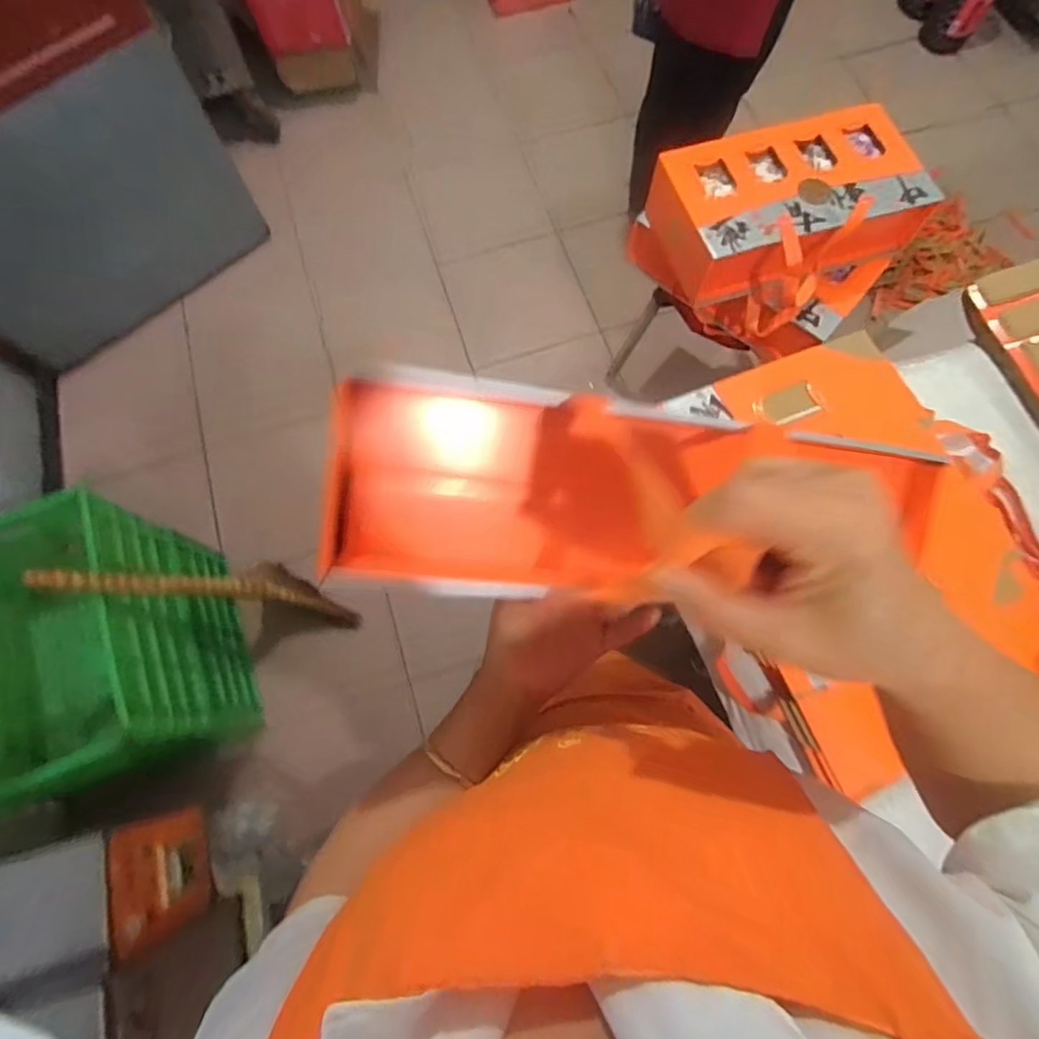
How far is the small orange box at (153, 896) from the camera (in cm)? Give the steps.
Endpoints: (136, 822), (136, 958)
True size ≈ 18.1 cm
Size in the image = 958 − 822 = 136 px
Focal length ≈ 570 px
Depth = focal length × true size / size in the image = 570 × 18.1 / 136 = 75.9 cm
